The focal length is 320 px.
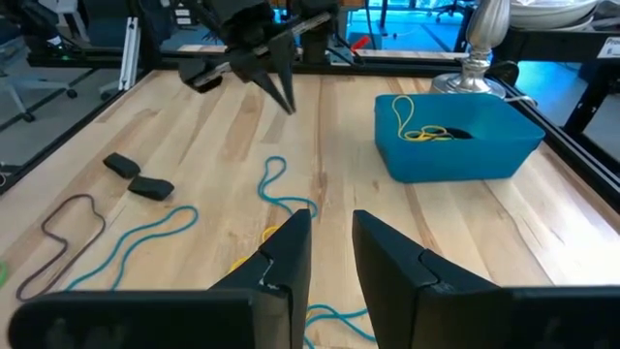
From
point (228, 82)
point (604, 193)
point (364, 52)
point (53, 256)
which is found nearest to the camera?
point (53, 256)

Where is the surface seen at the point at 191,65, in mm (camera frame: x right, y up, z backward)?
(-125, 114, -336)

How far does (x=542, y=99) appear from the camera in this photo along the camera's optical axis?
2.314 metres

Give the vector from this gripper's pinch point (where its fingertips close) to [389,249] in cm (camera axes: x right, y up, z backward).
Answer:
(0.9, 0.0, 3.3)

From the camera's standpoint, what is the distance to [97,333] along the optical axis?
0.111ft

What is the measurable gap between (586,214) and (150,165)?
0.537 m

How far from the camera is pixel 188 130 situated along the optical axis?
1.623 feet

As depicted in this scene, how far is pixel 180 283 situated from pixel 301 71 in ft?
1.725

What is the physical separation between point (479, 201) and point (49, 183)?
0.524 meters

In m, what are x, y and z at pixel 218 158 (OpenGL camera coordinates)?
(-0.124, 0.019, -0.436)

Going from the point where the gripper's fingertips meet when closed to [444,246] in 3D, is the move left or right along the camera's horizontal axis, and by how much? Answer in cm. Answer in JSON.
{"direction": "right", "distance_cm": 12.8}

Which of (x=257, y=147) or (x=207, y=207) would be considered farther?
(x=257, y=147)

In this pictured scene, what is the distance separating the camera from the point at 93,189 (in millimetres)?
380

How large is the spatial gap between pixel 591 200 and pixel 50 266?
595 mm

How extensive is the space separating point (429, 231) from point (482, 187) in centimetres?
11.6

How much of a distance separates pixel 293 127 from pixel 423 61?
39.5 cm

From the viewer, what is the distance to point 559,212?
0.361 metres

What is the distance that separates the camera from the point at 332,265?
11.86 inches

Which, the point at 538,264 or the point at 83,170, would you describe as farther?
the point at 83,170

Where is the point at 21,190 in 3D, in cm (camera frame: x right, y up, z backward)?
(-34.5, -2.2, -37.6)

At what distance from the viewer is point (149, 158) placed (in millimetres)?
434

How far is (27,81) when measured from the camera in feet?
8.003

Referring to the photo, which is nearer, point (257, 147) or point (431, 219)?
point (431, 219)

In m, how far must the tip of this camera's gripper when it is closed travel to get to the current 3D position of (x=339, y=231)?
0.231

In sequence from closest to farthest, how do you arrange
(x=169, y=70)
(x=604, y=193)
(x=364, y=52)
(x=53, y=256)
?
(x=53, y=256) → (x=604, y=193) → (x=169, y=70) → (x=364, y=52)

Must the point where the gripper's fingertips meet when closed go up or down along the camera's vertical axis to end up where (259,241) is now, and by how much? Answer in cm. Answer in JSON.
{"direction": "down", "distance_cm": 5.2}

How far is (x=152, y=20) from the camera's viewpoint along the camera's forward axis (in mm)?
644
